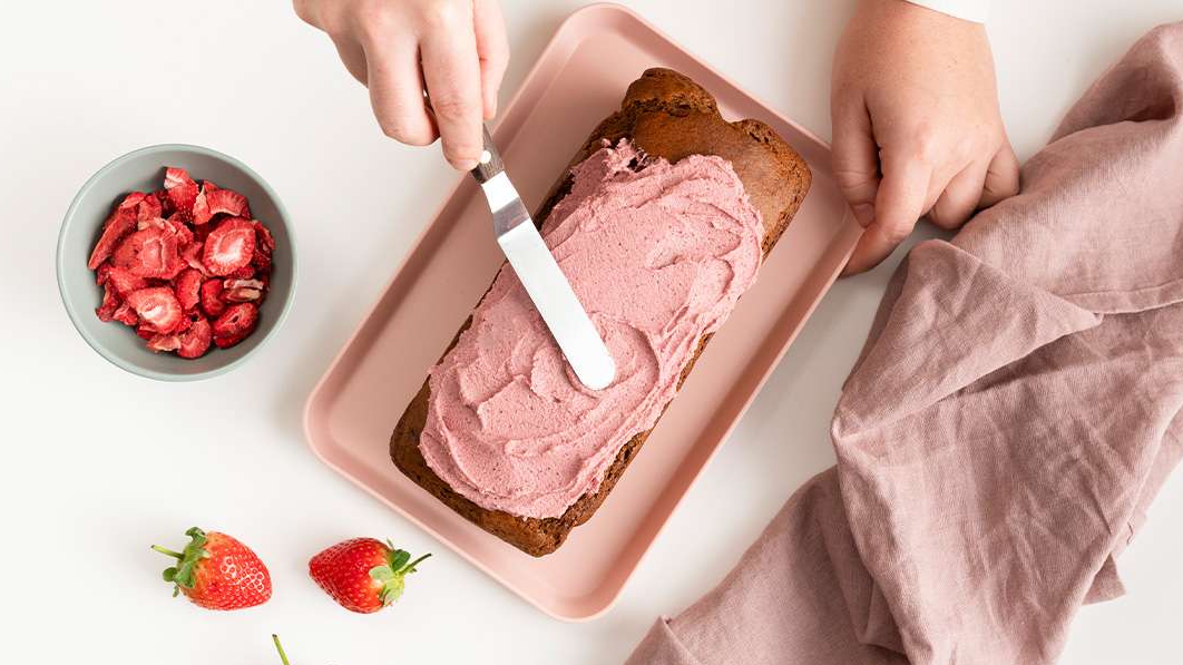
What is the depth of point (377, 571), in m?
0.970
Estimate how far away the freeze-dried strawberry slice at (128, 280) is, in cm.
94.2
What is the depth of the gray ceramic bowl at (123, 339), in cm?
94.9
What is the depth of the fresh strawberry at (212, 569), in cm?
97.0
